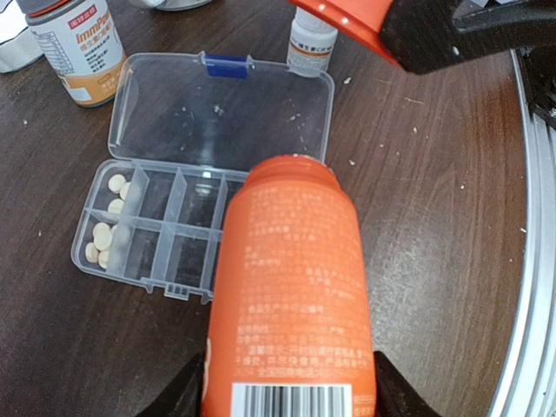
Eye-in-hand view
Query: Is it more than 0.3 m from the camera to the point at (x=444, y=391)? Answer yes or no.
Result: No.
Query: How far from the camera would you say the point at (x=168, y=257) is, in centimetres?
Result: 14.8 cm.
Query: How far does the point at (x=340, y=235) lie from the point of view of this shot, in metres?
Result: 0.088 m.
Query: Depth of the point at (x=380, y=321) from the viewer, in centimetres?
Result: 14.9 cm.
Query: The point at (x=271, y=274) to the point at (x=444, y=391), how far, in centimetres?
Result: 14.6 cm.
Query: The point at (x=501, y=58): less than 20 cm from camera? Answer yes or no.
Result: No.
